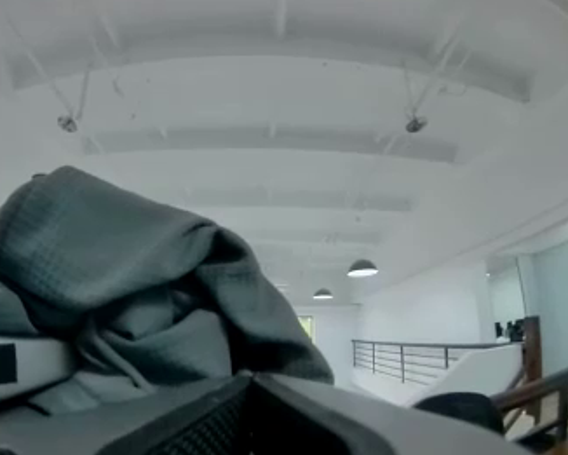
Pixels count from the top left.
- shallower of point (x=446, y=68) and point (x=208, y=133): point (x=446, y=68)
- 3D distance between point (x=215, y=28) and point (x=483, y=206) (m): 3.93
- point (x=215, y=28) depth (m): 1.90
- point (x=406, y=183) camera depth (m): 4.31
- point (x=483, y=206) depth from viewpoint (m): 3.32
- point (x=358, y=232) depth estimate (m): 5.59
